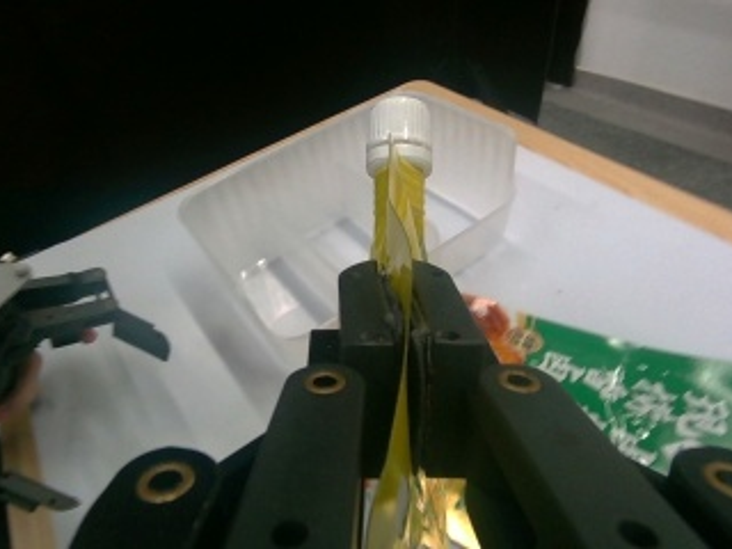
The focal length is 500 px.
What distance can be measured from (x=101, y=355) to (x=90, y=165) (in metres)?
1.000

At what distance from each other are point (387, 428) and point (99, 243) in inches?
19.74

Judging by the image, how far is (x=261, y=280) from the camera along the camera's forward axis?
42.6 cm

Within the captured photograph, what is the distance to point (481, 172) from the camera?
422mm

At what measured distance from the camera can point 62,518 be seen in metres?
0.303

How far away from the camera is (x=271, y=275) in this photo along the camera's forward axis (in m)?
0.427

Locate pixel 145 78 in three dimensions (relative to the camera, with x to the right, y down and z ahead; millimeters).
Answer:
(-530, -469, 1166)

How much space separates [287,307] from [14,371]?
189mm

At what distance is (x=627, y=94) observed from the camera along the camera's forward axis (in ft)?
5.666

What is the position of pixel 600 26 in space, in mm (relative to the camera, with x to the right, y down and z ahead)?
(776, -824, 1669)

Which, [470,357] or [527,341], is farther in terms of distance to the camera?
[527,341]

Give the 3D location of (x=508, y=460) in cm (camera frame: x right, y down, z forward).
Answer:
(1.7, 2.3, 6.1)

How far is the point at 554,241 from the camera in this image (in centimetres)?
41.7

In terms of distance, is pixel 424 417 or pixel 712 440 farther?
pixel 712 440

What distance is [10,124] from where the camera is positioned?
104.6 cm

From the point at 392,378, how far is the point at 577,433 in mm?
29

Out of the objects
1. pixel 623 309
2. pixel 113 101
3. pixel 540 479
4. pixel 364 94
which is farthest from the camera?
pixel 364 94

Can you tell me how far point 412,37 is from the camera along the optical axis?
157.3 centimetres

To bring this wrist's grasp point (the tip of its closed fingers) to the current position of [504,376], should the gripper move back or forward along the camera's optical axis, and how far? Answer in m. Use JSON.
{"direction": "back", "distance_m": 0.039}

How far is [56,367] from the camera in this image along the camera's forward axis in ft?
1.267

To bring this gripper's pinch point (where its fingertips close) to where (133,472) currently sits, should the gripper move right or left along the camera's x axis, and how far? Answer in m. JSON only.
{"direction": "left", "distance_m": 0.031}

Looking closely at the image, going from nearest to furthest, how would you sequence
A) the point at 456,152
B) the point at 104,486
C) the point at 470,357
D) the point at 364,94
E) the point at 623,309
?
1. the point at 470,357
2. the point at 104,486
3. the point at 623,309
4. the point at 456,152
5. the point at 364,94

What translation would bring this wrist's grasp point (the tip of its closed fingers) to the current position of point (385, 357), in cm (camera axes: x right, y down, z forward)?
(-0.1, 0.7, -3.3)

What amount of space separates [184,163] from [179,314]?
1.062m

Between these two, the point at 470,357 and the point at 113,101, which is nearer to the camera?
the point at 470,357

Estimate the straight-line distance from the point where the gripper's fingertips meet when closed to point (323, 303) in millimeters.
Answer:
291

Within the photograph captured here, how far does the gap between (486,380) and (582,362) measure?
0.282 m
